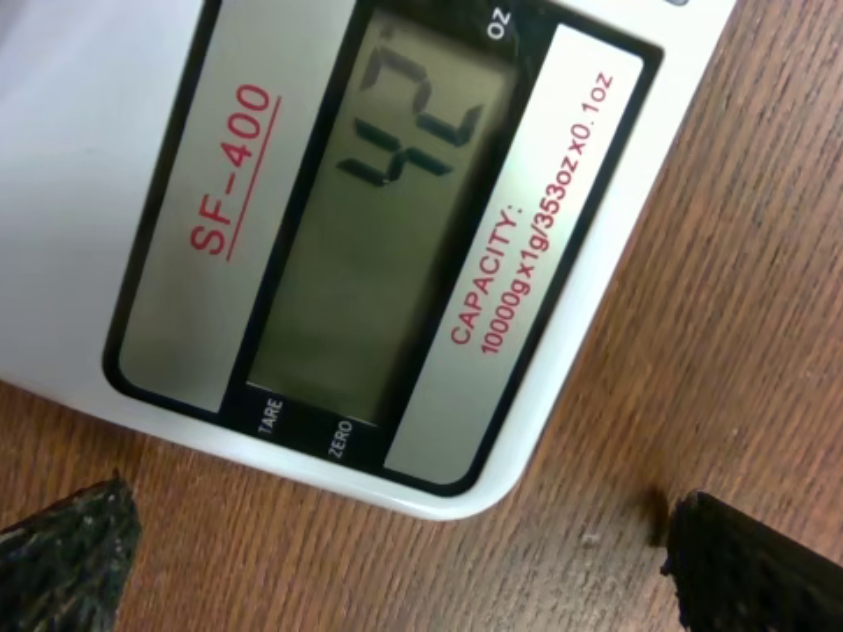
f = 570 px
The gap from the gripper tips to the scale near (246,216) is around 6 centimetres.
